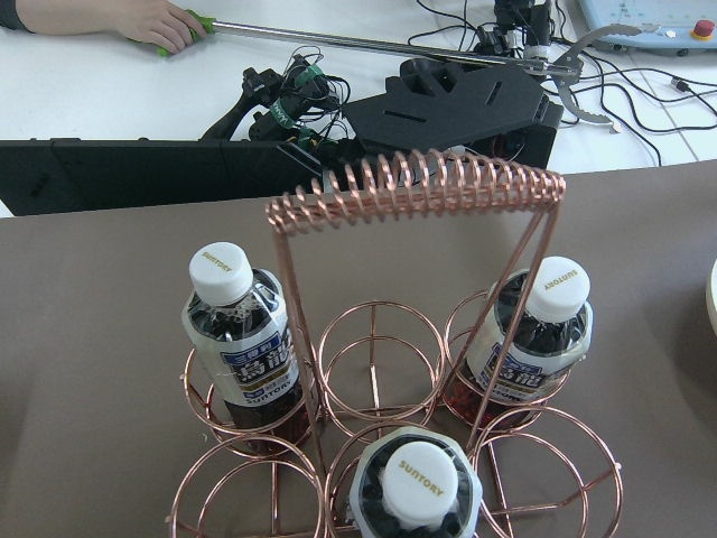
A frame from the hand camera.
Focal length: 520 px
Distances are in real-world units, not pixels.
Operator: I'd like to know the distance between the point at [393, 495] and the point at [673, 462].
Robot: around 0.323 metres
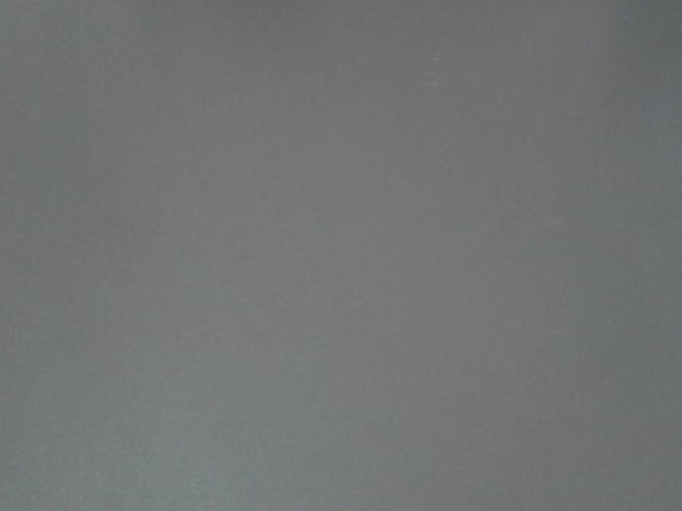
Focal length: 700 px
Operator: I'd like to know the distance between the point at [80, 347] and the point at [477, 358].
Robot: around 0.203 metres
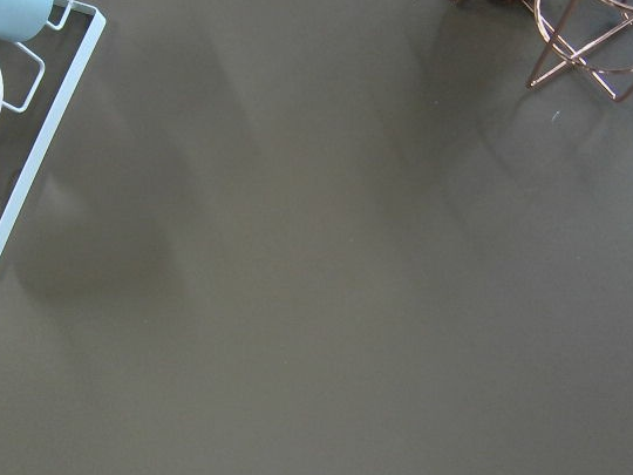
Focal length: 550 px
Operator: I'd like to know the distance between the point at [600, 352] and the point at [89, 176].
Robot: around 0.377 metres
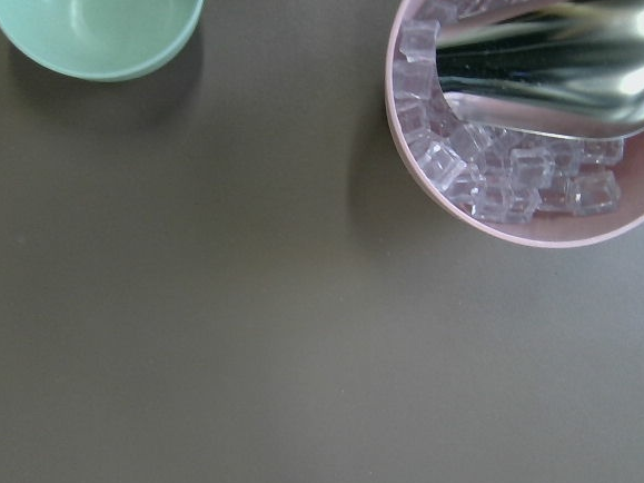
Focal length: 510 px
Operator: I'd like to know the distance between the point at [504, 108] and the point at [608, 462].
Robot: around 0.291 metres
